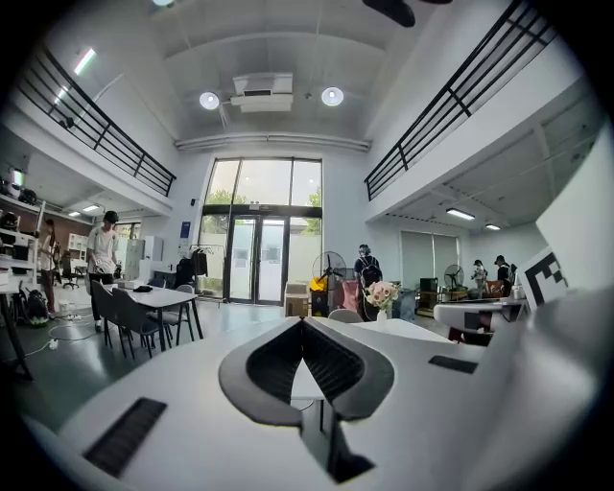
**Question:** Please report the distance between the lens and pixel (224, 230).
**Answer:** ~12.5 ft.

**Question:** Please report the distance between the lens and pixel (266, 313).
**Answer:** ~10.3 ft.

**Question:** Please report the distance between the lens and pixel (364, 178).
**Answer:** ~13.5 ft.

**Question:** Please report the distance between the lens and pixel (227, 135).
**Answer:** ~11.0 ft.

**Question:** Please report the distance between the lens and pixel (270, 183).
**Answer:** ~13.5 ft.

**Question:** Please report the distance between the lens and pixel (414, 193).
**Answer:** ~6.8 ft.

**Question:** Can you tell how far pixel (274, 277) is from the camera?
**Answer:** ~12.4 ft.

